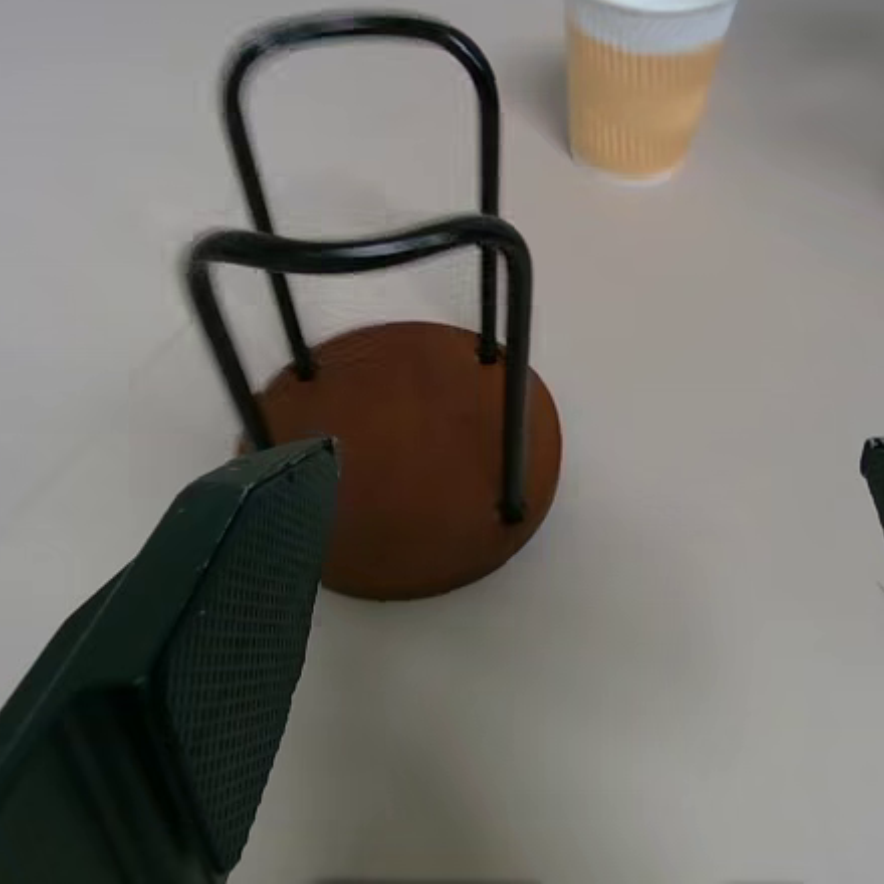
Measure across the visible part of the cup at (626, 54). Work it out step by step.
Physical size ≈ 5.9 cm
Opposite edges: (569, 54), (718, 54)
Apparent size = 718 - 569 = 149 px
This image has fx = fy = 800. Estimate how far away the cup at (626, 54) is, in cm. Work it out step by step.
Distance = focal length · physical size / apparent size = 800 · 5.9 / 149 = 31.7 cm
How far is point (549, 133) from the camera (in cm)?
38.1
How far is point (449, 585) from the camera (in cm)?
22.7
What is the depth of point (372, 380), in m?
0.272
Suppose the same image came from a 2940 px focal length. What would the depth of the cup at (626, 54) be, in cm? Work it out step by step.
Distance = focal length · physical size / apparent size = 2940 · 5.9 / 149 = 116.4 cm
